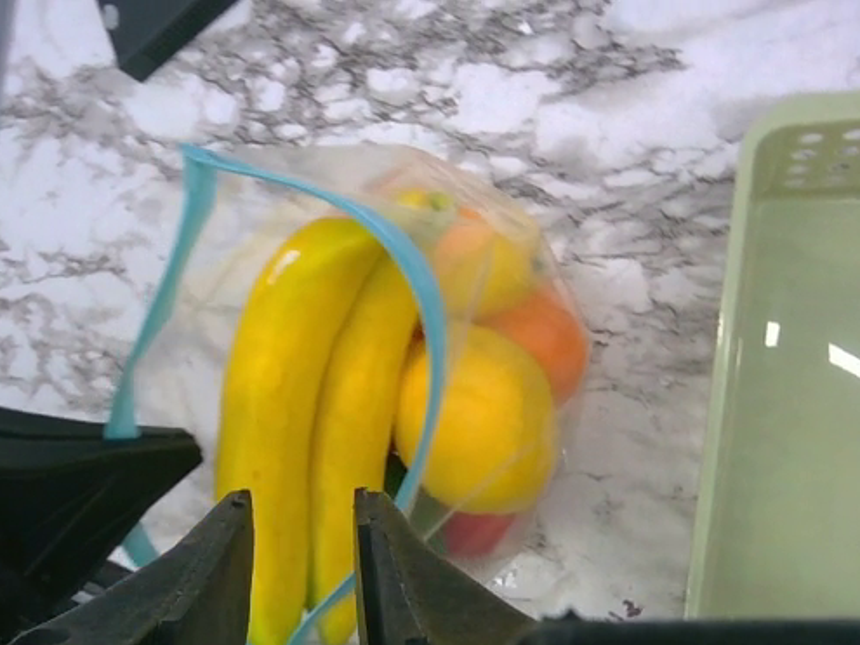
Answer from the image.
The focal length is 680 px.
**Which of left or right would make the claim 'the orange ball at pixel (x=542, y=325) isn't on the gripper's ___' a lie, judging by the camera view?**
right

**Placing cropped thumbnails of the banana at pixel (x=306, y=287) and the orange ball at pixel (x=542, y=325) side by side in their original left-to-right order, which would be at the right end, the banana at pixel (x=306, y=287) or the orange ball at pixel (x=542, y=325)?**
the orange ball

